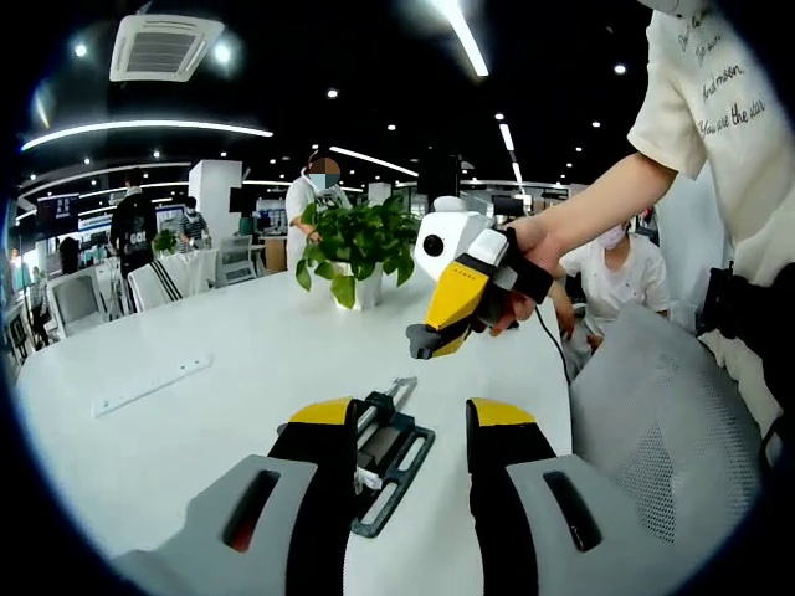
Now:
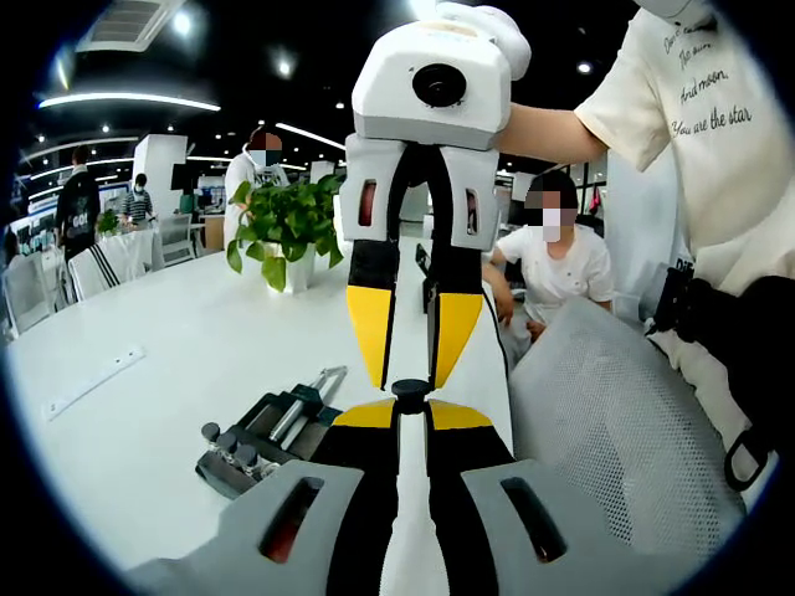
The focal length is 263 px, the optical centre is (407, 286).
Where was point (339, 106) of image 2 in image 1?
[391, 127]
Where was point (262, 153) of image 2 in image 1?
[322, 176]
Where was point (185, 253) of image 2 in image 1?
[246, 273]
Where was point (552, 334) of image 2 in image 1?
[610, 345]
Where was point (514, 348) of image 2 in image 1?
[575, 361]
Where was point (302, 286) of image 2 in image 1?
[370, 303]
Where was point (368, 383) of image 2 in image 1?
[438, 392]
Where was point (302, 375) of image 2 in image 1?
[374, 384]
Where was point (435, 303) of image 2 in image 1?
moved
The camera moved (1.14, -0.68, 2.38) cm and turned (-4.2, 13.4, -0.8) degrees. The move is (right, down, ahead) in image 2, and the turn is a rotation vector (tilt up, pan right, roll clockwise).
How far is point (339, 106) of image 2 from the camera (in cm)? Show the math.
Same point in image 1: (391, 127)
Lens distortion: too large to triangulate
Depth by eye ≈ 366.7 cm
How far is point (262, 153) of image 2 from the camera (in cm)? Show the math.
Same point in image 1: (322, 176)
Lens distortion: too large to triangulate
Depth by eye ≈ 124.5 cm
